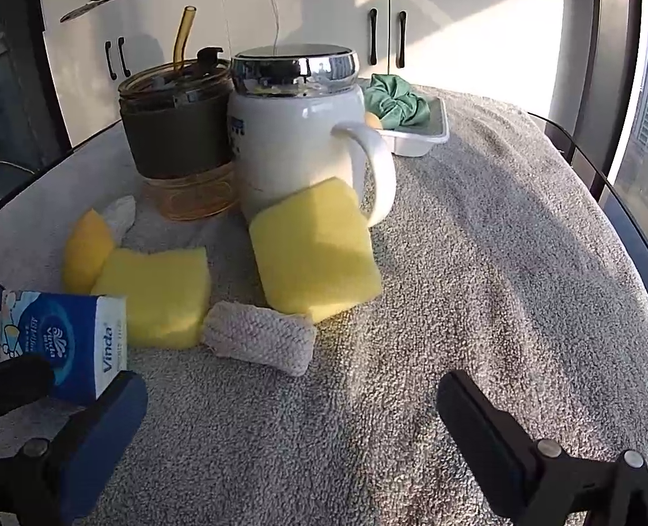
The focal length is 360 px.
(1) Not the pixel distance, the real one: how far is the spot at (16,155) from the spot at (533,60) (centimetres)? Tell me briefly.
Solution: Approximately 170.3 cm.
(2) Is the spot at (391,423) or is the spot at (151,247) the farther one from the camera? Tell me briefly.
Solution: the spot at (151,247)
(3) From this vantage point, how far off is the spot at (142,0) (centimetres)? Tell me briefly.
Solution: Its depth is about 65.9 cm.
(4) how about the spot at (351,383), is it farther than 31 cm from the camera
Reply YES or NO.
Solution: NO
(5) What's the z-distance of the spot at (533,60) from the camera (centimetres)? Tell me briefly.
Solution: Roughly 57.0 cm from the viewpoint.
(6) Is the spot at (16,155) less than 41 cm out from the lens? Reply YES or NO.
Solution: NO
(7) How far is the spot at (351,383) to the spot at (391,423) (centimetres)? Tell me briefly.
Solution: roughly 2.6 cm
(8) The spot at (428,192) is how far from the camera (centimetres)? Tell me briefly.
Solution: Estimated at 28.8 cm.
